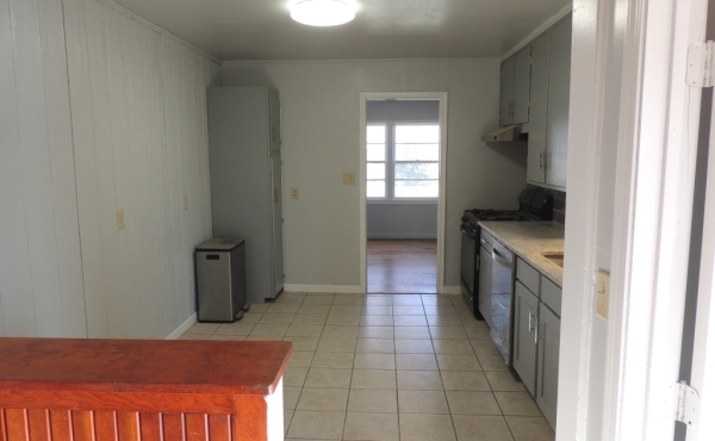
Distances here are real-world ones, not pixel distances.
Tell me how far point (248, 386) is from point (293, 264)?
409 centimetres

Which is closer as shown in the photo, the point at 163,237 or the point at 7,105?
the point at 7,105

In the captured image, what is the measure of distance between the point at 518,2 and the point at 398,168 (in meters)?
5.48

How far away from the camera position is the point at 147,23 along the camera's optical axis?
333 centimetres

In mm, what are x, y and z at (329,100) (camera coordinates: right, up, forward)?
(-279, 1192, 4832)

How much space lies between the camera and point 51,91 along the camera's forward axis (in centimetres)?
231

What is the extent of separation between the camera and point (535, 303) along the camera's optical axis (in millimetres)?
2596

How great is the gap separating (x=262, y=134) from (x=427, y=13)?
6.27ft

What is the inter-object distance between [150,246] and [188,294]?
2.81 feet

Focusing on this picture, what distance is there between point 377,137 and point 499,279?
17.6 feet

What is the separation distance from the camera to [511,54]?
4.36m

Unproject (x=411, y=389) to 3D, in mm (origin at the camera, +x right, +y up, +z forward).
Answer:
(335, -1043, 3002)

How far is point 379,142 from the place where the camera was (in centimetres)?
835

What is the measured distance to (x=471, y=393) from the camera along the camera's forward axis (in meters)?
2.92

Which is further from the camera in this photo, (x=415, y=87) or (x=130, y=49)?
(x=415, y=87)

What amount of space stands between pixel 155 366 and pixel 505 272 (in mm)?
2518

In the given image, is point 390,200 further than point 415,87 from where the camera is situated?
Yes

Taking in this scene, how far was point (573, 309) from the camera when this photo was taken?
127 cm

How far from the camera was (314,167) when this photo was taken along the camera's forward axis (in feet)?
16.2

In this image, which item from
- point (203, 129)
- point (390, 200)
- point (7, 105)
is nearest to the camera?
point (7, 105)

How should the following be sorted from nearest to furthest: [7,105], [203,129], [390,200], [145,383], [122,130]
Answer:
1. [145,383]
2. [7,105]
3. [122,130]
4. [203,129]
5. [390,200]

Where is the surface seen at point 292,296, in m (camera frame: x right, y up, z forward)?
(-0.66, -0.77, 4.96)

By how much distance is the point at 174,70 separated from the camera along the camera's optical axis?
12.4 ft
